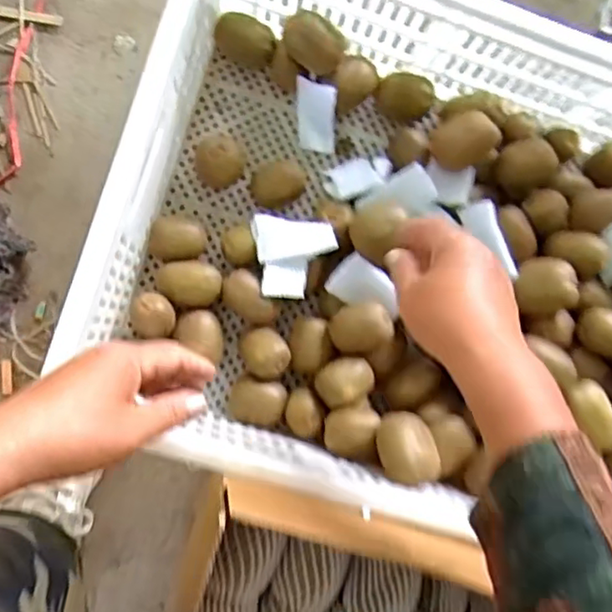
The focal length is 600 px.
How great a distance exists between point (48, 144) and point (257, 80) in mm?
229

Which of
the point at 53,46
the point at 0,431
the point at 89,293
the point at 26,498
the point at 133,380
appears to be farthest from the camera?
the point at 53,46

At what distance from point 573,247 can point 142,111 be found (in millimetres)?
424

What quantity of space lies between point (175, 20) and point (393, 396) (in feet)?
1.330

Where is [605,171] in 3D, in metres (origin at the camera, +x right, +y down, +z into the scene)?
(0.321, -0.144, 0.641)

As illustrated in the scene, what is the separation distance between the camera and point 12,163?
61.1cm

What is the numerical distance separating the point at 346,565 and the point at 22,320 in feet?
1.295

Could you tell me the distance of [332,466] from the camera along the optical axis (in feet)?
1.701

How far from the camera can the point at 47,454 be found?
0.311 m

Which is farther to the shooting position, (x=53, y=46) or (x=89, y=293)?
(x=53, y=46)

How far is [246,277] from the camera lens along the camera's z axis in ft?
1.919

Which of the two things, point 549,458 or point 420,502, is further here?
point 420,502

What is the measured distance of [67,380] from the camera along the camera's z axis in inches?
13.15

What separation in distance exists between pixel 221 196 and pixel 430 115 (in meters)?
0.248

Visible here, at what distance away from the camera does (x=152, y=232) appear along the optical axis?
592 millimetres

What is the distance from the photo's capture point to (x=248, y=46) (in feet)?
2.000

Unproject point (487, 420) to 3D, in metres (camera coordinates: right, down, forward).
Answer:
(0.100, 0.064, 0.331)

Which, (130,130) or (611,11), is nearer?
(130,130)

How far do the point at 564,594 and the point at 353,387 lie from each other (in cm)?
31.3

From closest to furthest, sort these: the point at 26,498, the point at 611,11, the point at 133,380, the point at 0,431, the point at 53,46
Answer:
the point at 0,431 < the point at 133,380 < the point at 26,498 < the point at 53,46 < the point at 611,11

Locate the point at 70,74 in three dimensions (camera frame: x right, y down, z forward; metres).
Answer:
(-0.247, -0.242, 0.627)

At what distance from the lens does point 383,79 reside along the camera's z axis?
2.055 feet

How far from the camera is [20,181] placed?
0.613 m
